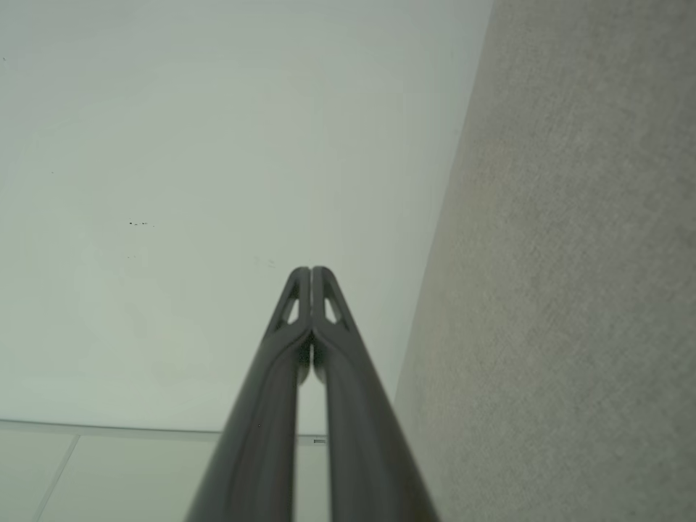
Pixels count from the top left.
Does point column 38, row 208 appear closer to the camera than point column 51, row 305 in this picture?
yes
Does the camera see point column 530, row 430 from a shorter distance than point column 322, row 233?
yes
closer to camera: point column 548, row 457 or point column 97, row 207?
point column 548, row 457
